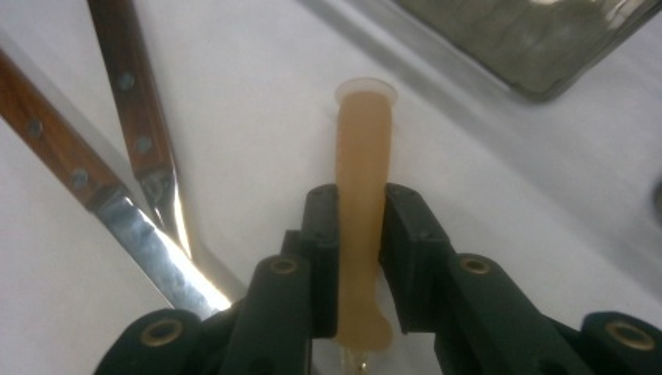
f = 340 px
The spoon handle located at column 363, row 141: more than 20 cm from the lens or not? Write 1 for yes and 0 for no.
0

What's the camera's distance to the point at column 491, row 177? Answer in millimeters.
118 mm

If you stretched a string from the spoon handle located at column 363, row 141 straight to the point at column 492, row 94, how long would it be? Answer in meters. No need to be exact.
0.07 m

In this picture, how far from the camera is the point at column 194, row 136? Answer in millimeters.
127 mm

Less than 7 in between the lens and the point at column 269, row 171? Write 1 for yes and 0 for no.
1

